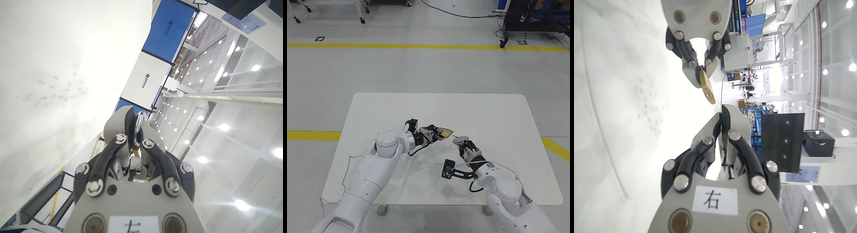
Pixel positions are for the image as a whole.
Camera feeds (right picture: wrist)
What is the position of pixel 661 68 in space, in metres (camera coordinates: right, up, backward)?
(-0.137, 0.106, -0.242)

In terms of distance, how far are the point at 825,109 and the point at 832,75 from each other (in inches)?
56.83

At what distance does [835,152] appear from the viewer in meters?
2.470

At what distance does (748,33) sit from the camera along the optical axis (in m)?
2.944

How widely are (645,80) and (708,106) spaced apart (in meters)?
0.312

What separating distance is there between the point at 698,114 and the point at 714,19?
12.80 inches

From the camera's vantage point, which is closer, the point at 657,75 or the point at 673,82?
the point at 657,75

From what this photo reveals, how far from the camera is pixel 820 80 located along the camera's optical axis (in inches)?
181.38

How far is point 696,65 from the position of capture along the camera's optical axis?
145mm

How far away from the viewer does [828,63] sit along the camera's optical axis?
4121mm

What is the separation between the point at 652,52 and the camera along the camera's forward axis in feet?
0.714

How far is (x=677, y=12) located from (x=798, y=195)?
9.459 m

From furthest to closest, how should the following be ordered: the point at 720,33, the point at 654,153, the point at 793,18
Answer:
the point at 793,18 → the point at 654,153 → the point at 720,33

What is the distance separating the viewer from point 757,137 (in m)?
2.312

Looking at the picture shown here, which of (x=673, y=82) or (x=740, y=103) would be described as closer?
(x=673, y=82)

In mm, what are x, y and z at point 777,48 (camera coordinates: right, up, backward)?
(1644, 1850, -2928)

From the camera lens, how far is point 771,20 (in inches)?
190.56
